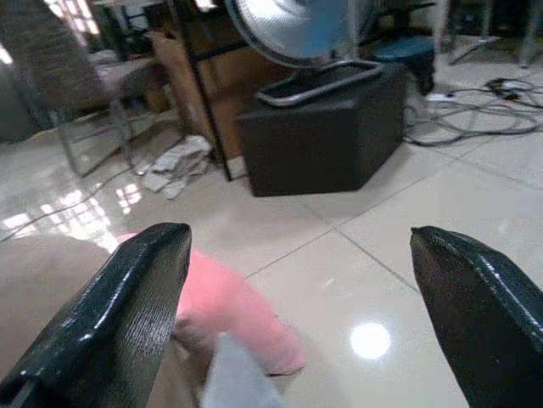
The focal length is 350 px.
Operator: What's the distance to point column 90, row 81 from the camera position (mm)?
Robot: Its depth is about 1253 mm.
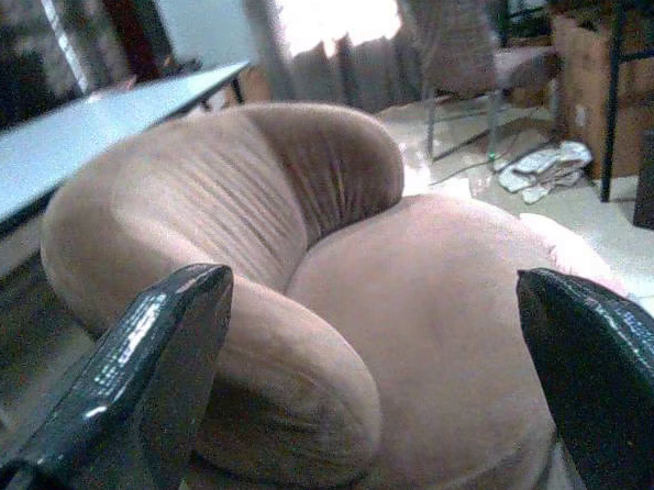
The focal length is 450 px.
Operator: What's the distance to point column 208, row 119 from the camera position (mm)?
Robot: Its depth is about 895 mm.
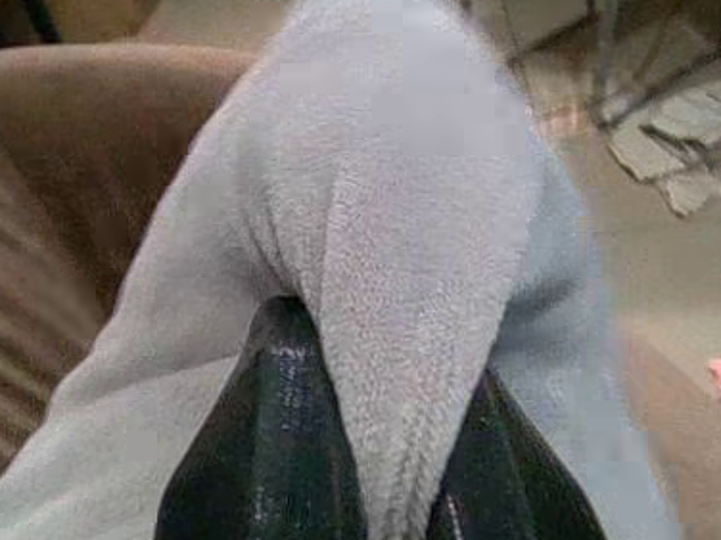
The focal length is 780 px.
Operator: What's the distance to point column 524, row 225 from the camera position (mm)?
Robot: Its depth is about 83 mm.
